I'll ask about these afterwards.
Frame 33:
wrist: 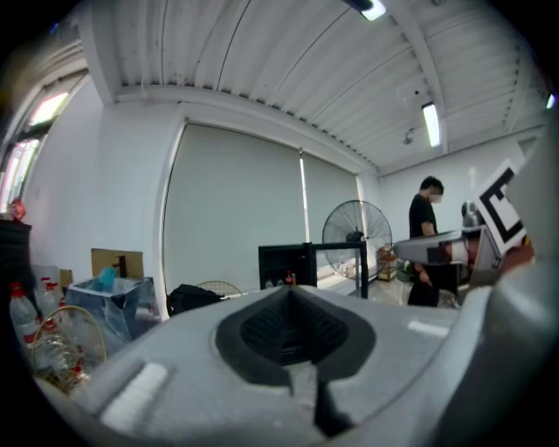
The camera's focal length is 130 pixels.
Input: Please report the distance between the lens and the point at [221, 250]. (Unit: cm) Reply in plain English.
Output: The camera is 139 centimeters from the point at [221, 250].
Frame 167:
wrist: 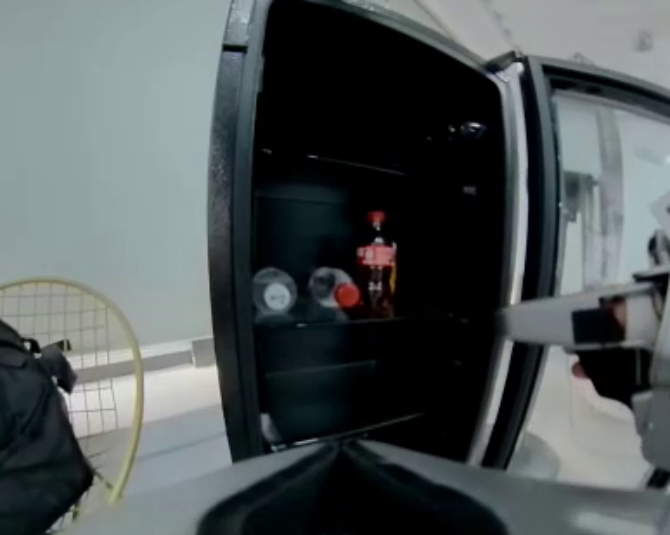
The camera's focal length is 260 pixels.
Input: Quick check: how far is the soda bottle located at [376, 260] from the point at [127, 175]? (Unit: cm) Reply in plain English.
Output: Approximately 73 centimeters.
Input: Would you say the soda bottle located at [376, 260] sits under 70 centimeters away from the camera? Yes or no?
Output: yes
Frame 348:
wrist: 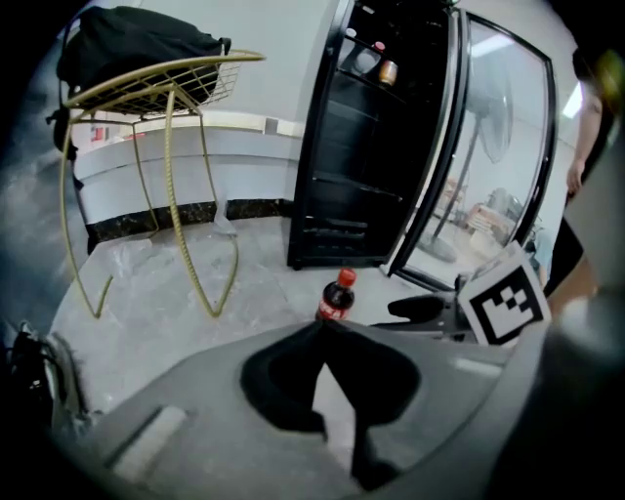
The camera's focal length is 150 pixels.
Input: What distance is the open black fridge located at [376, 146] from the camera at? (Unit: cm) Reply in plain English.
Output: It's about 54 centimeters away.
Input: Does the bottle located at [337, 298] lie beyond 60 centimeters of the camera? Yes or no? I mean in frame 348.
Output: no
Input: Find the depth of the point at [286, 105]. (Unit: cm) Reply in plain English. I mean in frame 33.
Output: Maybe 160 centimeters.
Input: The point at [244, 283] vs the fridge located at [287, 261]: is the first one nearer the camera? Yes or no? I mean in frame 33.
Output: no
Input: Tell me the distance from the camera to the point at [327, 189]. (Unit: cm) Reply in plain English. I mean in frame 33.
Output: Approximately 242 centimeters.
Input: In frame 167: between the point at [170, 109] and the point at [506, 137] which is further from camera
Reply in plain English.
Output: It's the point at [170, 109].
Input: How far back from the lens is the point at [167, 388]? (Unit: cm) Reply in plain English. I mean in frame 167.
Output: Estimated at 66 centimeters.
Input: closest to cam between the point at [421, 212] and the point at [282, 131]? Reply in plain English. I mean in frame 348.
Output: The point at [421, 212].
